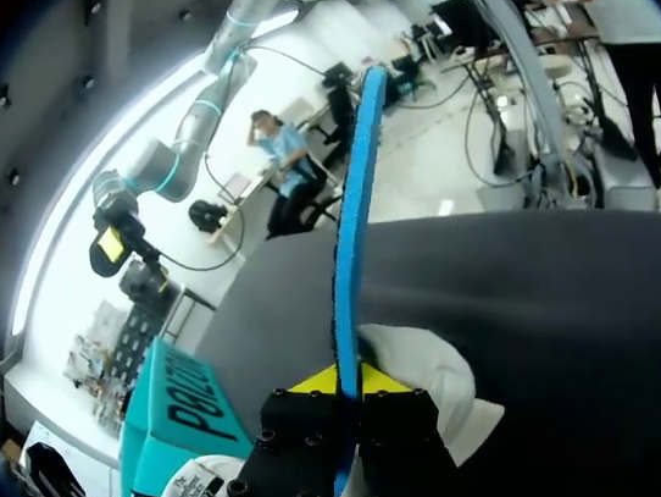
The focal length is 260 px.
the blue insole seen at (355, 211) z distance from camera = 7.3 centimeters
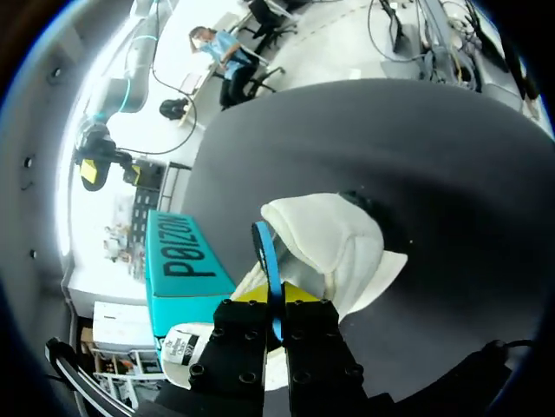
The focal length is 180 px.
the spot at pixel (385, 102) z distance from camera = 16.1 centimeters
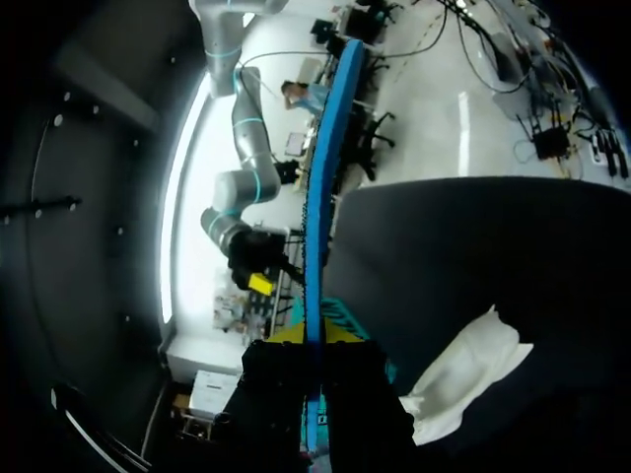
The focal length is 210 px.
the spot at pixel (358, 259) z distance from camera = 64.2 centimeters
